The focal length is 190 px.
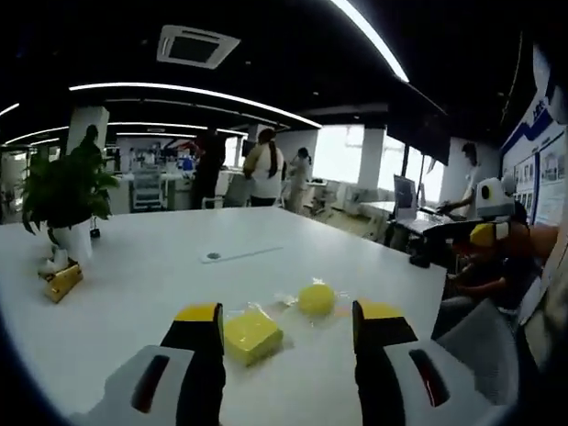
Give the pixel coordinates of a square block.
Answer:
(252,335)

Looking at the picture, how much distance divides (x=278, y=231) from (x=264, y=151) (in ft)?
4.761

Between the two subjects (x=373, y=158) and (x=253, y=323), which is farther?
(x=373, y=158)

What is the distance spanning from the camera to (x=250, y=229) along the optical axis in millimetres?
860

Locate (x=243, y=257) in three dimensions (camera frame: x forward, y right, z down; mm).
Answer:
(592, -127, 140)

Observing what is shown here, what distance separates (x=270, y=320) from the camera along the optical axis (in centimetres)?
29.1

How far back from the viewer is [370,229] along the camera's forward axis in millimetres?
3674

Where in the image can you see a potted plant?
(65, 191)

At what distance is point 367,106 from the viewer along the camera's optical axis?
3.654 meters

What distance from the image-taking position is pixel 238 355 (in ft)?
0.755

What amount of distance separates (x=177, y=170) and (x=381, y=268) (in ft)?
18.404

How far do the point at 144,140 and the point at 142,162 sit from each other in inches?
32.23

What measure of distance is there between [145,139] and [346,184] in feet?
19.986

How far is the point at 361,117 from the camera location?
14.118 feet

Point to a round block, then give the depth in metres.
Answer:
(317, 298), 0.373 metres

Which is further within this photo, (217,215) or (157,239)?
(217,215)

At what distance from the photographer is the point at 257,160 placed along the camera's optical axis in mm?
2089

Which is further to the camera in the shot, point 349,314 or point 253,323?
point 349,314

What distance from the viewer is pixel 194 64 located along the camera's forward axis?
194.4 centimetres

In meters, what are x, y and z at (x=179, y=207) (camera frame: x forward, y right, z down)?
(2.857, -1.713, -0.099)
